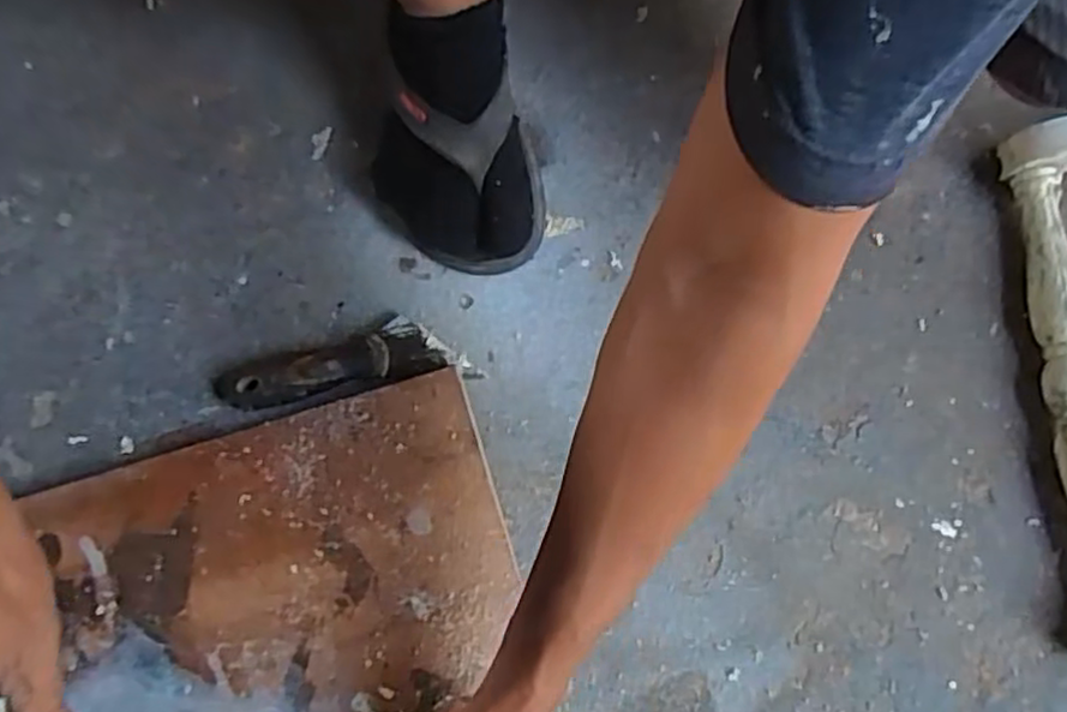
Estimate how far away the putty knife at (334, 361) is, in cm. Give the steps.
Opposite edges: (215, 396), (461, 354)
Actual span across the line of sight ≈ 17.0 cm
Span in pixels = √((461 − 215)² + (396 − 354)²) = 250 px
Focal length ≈ 810 px
Depth = focal length × actual span ÷ span in pixels = 810 × 17.0 ÷ 250 = 55.1 cm
